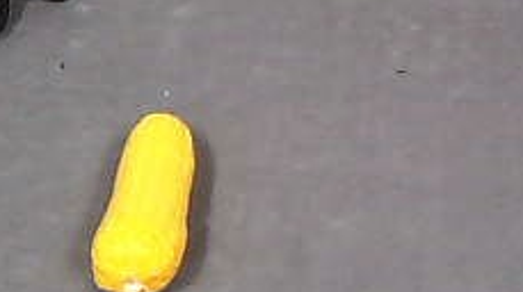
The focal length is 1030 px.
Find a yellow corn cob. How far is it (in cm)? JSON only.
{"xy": [147, 206], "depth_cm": 53.5}
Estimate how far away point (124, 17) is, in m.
0.712
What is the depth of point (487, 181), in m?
0.609
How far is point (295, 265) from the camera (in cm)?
55.7
